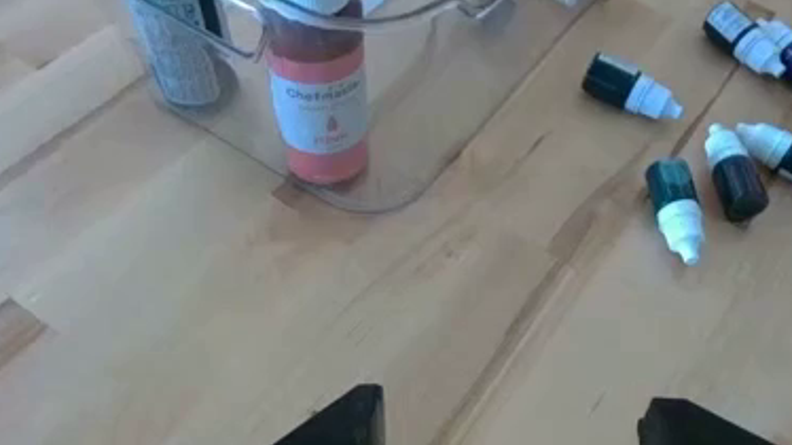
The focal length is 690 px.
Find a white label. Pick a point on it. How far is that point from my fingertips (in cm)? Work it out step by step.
Where the fingertips would meet: at (520, 419), depth ≈ 11.0 cm
White label: at (320, 109), depth ≈ 25.1 cm
Forward = object depth − fingertip depth = 25.1 − 11.0 = 14.1 cm
Right of the fingertips ≈ -6.0 cm
Down from the fingertips ≈ -8.9 cm
Total distance = √(forward² + right² + down²) = √(14.1² + (-6.0)² + (-8.9)²) = 17.7 cm
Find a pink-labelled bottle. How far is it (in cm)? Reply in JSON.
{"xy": [316, 58], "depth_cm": 23.0}
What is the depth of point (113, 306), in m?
0.259
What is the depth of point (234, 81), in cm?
28.0
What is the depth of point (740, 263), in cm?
29.2
